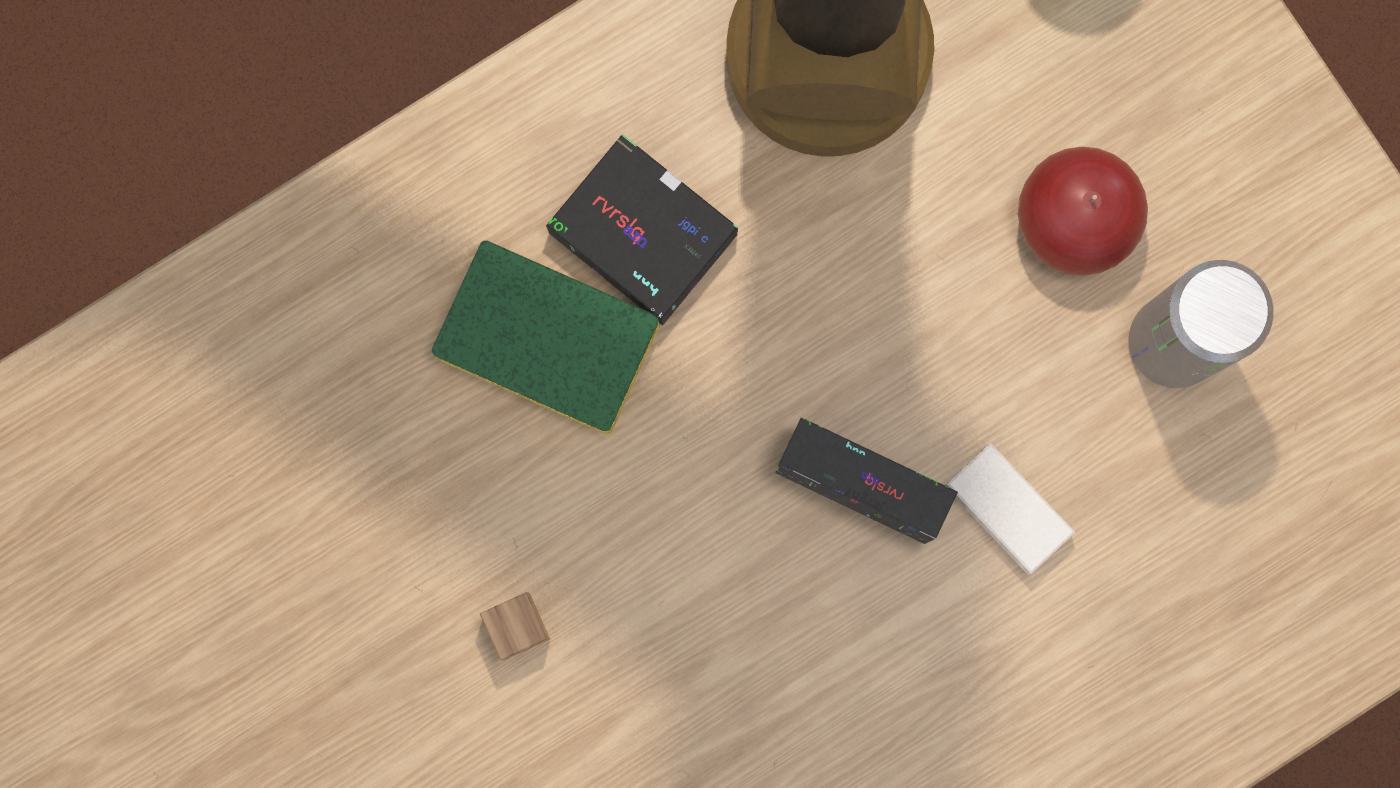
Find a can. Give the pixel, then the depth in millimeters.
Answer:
(1201, 324), 1268 millimeters

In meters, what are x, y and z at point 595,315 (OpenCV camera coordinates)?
(-0.058, -0.043, 1.378)

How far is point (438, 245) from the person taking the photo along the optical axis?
140.9cm

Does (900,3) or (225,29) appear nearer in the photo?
(900,3)

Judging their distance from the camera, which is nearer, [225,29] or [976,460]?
[976,460]

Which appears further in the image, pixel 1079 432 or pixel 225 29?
pixel 225 29

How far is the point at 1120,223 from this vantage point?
1.348m

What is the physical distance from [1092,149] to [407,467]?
41.9 centimetres

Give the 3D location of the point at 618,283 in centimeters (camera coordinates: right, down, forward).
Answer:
(-4.5, -6.1, 137.8)

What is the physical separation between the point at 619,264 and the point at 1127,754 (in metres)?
0.391

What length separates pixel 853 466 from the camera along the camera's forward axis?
1.322 meters

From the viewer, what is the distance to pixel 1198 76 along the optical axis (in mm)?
1418

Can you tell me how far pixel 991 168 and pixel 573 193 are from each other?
238mm

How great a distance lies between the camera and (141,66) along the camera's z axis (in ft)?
7.707

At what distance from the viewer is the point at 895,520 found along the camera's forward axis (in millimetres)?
1328

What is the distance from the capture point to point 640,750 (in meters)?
1.380

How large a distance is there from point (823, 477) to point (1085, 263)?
189 millimetres

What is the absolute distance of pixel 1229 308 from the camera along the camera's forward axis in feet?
4.163

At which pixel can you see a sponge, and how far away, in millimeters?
(546, 337), 1376 millimeters
